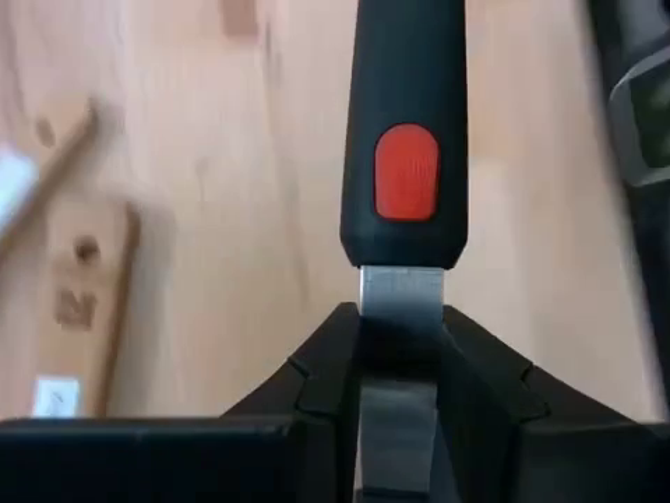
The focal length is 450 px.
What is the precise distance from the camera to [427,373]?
90mm

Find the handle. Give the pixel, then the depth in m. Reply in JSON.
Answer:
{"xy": [406, 127], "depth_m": 0.085}

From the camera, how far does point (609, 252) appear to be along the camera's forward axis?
0.596ft

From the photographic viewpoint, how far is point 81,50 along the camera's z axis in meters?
0.159

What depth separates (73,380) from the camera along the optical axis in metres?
0.144

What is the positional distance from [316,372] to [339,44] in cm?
14.1

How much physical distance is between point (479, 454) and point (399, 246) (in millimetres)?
38

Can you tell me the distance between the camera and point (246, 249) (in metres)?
0.161

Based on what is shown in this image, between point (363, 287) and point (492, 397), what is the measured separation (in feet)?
0.107

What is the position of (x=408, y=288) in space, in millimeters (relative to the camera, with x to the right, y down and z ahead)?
(15, 7, 89)

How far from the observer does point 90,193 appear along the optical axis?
15.5 centimetres

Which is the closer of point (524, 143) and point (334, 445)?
point (334, 445)

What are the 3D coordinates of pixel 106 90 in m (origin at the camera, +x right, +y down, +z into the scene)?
(-0.079, -0.056, 0.159)

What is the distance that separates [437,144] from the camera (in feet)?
0.278

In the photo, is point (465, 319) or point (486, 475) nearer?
point (486, 475)

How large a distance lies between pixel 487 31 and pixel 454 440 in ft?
0.543

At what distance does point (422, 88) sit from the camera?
8.7 centimetres
